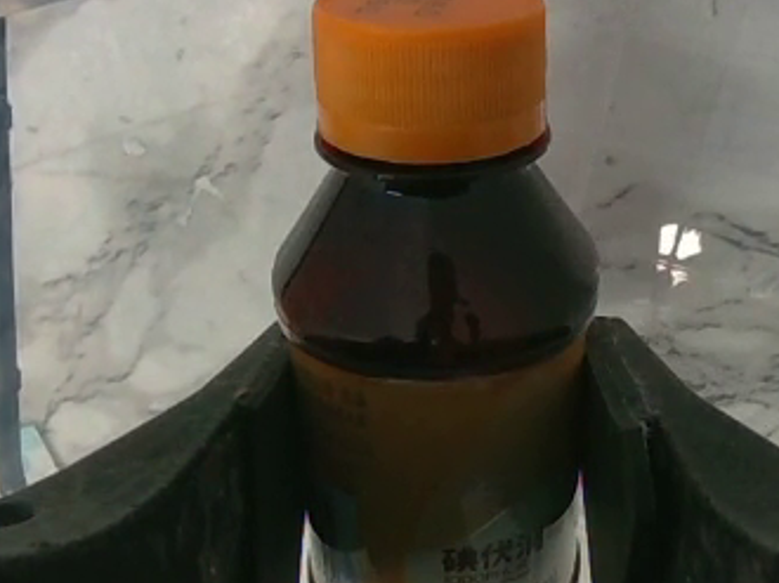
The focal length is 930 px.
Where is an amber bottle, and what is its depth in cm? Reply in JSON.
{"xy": [437, 270], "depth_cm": 10.9}
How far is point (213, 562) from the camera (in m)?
0.086
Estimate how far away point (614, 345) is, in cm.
12.6
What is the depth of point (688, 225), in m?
0.186
